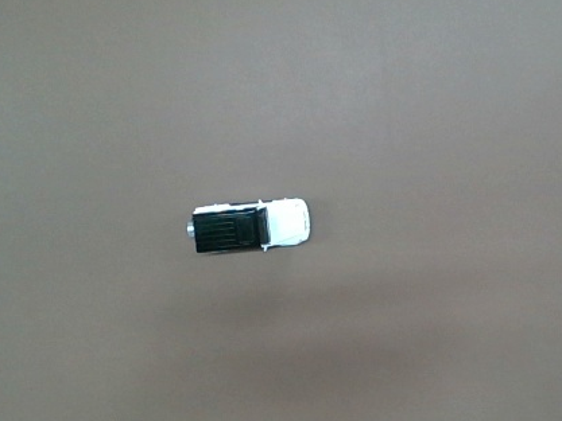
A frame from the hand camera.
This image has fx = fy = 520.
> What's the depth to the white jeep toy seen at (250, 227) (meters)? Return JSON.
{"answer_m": 0.564}
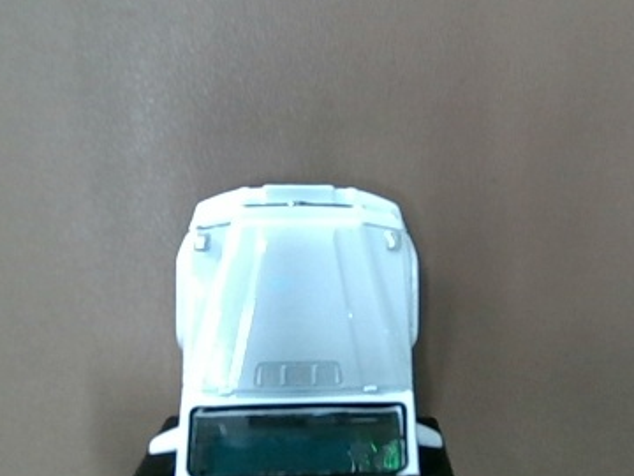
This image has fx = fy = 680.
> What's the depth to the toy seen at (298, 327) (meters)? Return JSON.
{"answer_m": 0.134}
